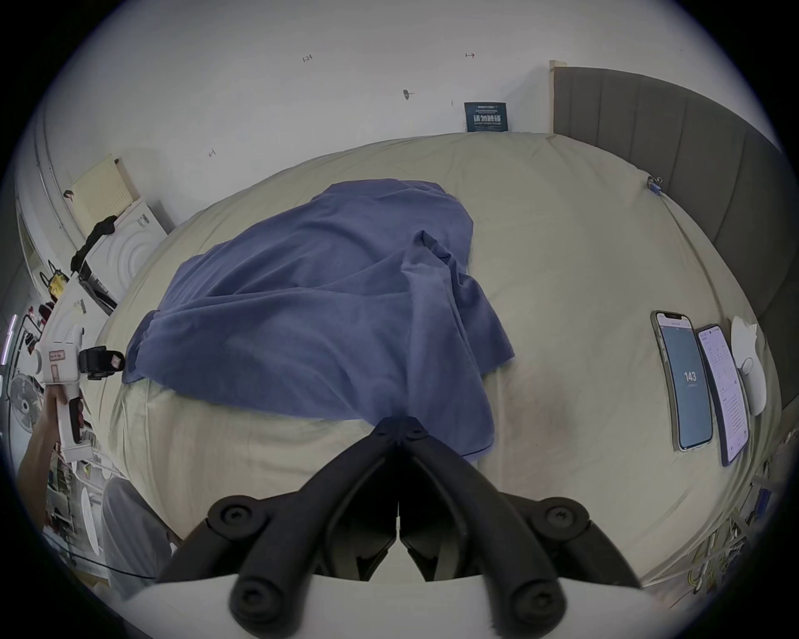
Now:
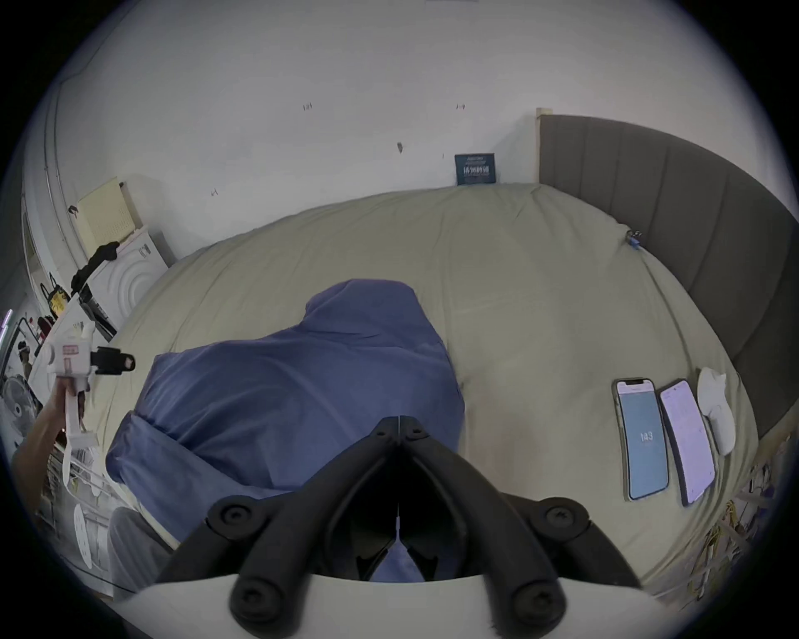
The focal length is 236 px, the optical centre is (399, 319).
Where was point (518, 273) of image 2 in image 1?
[540, 199]
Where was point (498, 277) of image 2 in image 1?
[519, 201]
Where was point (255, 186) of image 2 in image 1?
[254, 140]
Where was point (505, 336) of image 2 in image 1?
[534, 254]
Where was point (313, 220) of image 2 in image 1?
[314, 166]
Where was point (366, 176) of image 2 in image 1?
[370, 123]
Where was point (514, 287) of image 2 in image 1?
[537, 211]
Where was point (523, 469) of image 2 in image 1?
[570, 405]
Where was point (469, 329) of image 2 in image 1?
[492, 245]
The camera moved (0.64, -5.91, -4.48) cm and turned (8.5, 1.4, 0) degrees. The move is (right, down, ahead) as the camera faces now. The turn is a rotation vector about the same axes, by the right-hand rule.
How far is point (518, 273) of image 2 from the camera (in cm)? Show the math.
In image 1: (540, 199)
Lens distortion: too large to triangulate
Depth by eye ≈ 36.3 cm
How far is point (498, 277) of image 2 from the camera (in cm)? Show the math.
In image 1: (519, 201)
Lens distortion: too large to triangulate
Depth by eye ≈ 36.5 cm
